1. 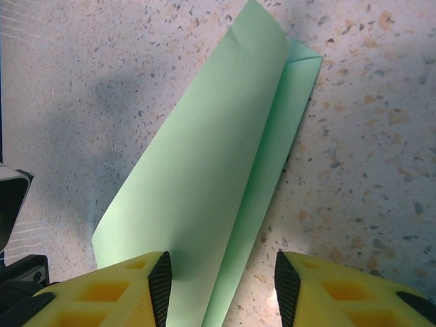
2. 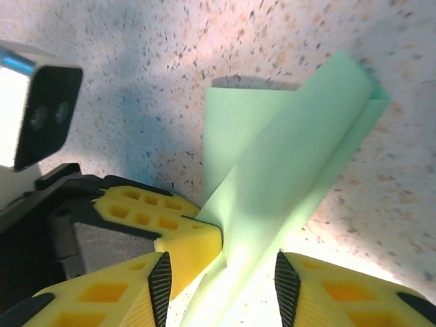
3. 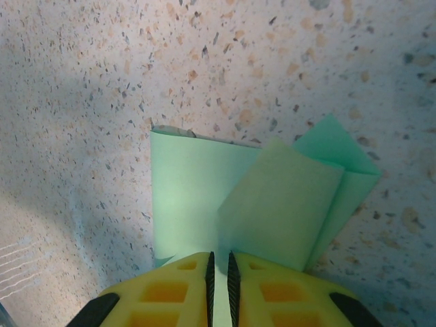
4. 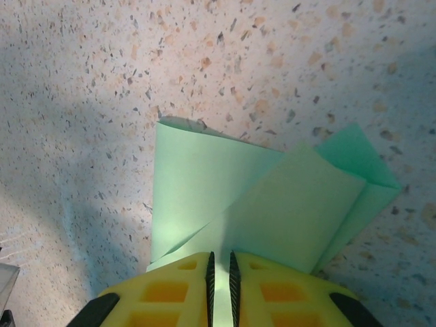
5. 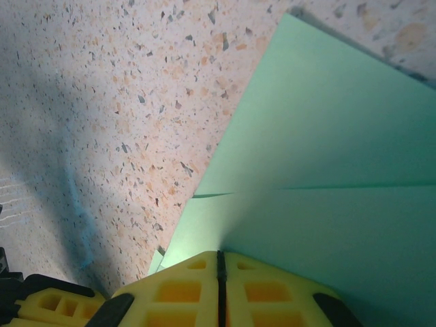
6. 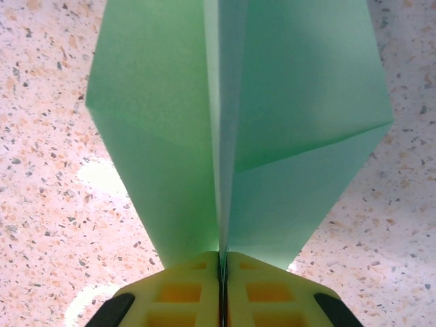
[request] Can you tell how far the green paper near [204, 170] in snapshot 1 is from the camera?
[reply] 95 mm
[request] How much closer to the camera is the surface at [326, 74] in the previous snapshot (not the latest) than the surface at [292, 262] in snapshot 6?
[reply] 66 mm
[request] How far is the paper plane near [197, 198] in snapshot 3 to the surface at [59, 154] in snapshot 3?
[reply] 121 mm
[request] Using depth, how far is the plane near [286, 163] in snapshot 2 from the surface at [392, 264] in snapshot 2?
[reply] 52 mm
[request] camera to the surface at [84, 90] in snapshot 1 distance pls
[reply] 239 mm
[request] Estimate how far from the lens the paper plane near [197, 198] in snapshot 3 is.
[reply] 97 mm
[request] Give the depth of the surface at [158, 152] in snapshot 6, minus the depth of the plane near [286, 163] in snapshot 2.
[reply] -25 mm
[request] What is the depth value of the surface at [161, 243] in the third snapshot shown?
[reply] 118 mm
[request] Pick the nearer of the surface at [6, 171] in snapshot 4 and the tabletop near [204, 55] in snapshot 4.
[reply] the tabletop near [204, 55] in snapshot 4
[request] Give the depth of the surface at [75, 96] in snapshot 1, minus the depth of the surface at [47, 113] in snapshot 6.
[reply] 135 mm
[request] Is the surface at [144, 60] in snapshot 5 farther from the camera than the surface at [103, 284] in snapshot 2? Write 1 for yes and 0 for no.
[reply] 1
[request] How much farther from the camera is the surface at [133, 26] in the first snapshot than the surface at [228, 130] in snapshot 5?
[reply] 98 mm
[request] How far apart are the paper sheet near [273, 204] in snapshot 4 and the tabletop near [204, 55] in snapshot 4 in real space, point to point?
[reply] 51 mm
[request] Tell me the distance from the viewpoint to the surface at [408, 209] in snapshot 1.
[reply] 77 mm
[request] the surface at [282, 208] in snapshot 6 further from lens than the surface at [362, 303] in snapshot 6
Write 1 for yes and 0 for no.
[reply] 0
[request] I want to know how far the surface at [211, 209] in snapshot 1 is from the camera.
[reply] 99 mm
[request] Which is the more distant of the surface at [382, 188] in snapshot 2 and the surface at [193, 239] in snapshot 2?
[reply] the surface at [193, 239] in snapshot 2
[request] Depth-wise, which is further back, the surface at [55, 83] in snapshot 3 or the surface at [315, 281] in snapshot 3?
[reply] the surface at [55, 83] in snapshot 3
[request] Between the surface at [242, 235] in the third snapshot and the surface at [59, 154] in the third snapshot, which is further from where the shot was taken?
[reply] the surface at [59, 154] in the third snapshot
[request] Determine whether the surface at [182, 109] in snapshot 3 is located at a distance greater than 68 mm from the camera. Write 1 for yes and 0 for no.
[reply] 1
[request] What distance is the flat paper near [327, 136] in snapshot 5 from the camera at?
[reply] 63 mm
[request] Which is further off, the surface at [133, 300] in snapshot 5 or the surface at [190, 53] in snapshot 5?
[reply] the surface at [190, 53] in snapshot 5
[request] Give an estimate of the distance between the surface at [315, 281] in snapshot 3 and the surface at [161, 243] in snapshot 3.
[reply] 71 mm
